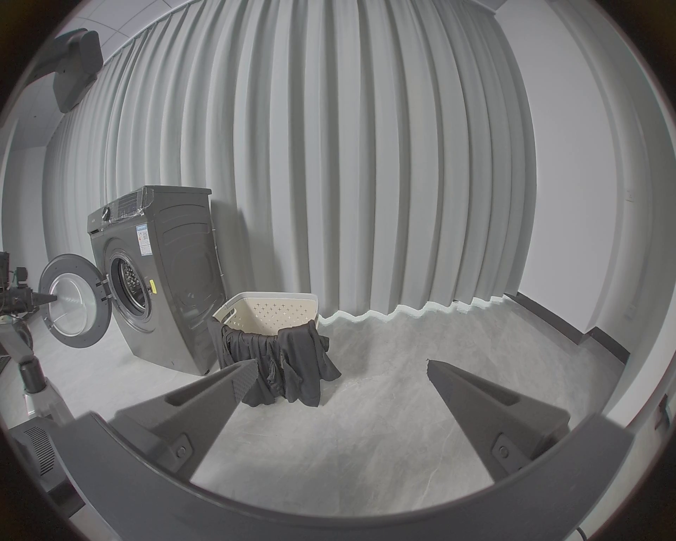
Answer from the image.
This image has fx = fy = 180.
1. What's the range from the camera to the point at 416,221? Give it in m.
I'd estimate 1.047 metres.
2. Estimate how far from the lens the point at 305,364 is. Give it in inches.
Around 21.2 inches.
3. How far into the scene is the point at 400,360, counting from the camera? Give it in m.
The depth is 0.832 metres.
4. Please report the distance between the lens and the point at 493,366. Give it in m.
I'd estimate 0.686 metres.
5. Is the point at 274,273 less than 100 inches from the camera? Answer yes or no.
yes
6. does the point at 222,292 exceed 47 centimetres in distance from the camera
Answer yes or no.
yes
